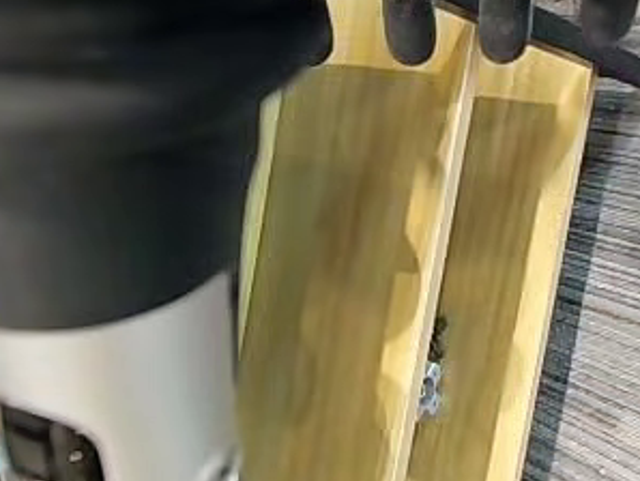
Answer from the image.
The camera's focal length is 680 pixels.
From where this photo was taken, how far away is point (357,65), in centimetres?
Roughly 54.9 centimetres from the viewpoint.

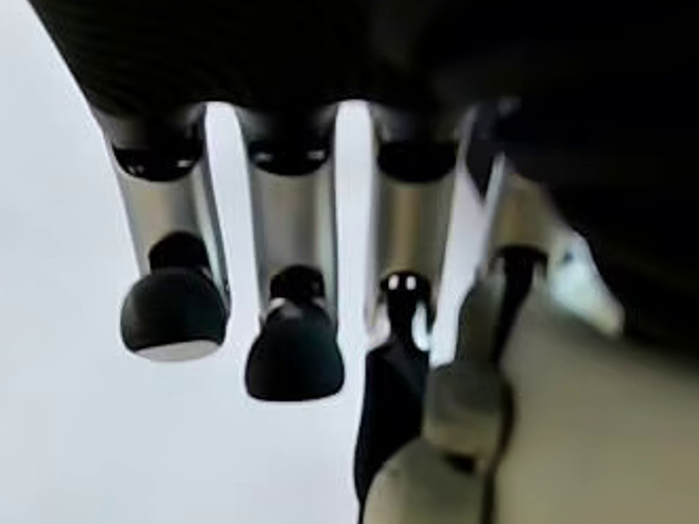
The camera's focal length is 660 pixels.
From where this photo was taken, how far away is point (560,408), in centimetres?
Roughly 7.0 centimetres from the viewpoint.

